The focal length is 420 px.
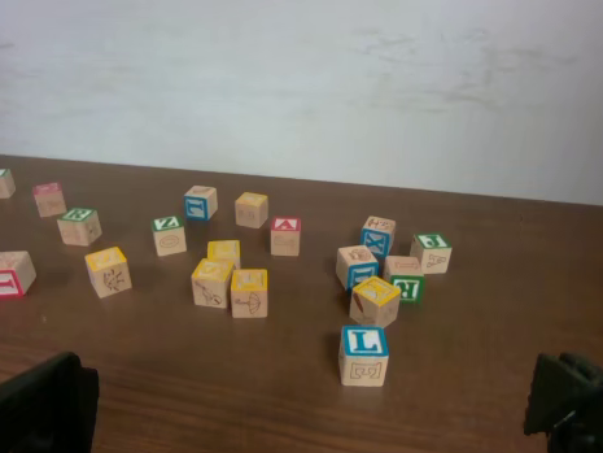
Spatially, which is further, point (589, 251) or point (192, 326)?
point (589, 251)

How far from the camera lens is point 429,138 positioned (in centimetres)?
58.1

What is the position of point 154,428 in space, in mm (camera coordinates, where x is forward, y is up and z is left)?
(270, -131, 95)

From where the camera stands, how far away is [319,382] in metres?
0.31

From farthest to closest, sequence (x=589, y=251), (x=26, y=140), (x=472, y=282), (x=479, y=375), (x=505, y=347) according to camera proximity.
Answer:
(x=26, y=140)
(x=589, y=251)
(x=472, y=282)
(x=505, y=347)
(x=479, y=375)

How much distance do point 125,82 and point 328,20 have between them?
0.998ft

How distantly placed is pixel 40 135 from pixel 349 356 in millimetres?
633

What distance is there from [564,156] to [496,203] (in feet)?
0.34

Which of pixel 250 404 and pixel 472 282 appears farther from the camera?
pixel 472 282

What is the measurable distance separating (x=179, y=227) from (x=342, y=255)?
175 mm

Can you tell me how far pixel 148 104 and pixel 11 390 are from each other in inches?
24.04

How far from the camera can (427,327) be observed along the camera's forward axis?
36.5 centimetres

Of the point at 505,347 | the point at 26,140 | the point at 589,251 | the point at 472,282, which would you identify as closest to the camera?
the point at 505,347

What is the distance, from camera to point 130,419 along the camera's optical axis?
0.28m

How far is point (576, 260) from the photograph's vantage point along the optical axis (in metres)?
0.47

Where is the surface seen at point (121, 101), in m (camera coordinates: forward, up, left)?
(0.617, 0.185, 0.268)

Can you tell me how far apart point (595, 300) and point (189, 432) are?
0.39m

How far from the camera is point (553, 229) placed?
532mm

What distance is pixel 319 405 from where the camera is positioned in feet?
0.95

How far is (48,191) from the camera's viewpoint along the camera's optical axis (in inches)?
19.89

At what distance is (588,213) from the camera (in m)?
0.57

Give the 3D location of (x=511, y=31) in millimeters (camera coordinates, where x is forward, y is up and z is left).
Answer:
(499, 231, -249)

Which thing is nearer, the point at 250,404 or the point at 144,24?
the point at 250,404
